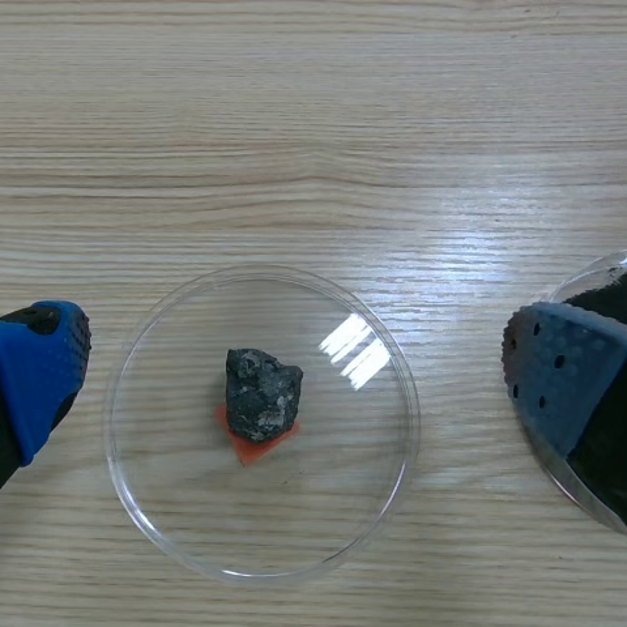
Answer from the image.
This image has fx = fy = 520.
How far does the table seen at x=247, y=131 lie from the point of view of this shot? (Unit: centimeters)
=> Depth: 19.5 cm.
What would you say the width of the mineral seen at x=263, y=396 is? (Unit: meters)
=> It measures about 0.022 m.
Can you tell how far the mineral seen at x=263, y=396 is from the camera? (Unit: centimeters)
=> Close to 14.5 cm.
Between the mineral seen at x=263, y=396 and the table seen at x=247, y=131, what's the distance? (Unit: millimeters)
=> Roughly 106 mm in a straight line.
